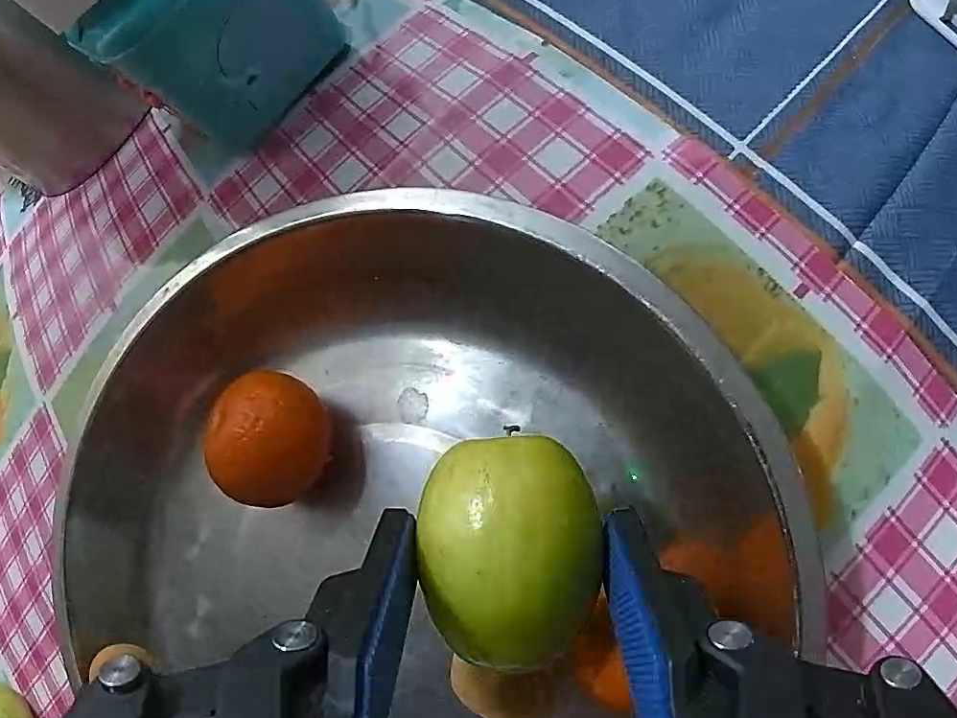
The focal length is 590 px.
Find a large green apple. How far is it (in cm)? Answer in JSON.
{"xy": [508, 531], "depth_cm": 10.0}
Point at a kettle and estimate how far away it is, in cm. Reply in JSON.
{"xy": [56, 125], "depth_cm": 20.7}
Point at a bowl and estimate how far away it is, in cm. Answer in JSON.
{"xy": [439, 319], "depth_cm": 17.3}
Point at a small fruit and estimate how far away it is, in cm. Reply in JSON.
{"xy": [268, 428], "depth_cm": 14.9}
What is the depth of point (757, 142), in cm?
17.0
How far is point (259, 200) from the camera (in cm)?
20.7
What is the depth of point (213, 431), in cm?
15.3
